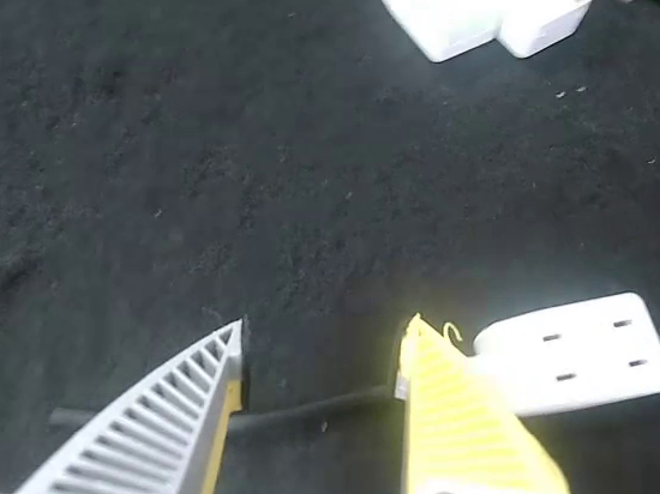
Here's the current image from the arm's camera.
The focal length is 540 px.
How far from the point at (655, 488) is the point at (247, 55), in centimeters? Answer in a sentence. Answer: The Euclidean distance from the point at (247, 55) to the point at (655, 488) measures 21 centimeters.
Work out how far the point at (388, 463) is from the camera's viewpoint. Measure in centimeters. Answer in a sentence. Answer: The distance from the camera to the point at (388, 463) is 17 centimeters.
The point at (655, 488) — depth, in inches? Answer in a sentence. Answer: The depth of the point at (655, 488) is 7 inches.
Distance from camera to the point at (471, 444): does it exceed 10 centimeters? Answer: no
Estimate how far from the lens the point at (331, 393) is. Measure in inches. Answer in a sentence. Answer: The point at (331, 393) has a depth from the camera of 7 inches.
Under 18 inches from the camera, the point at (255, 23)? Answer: yes
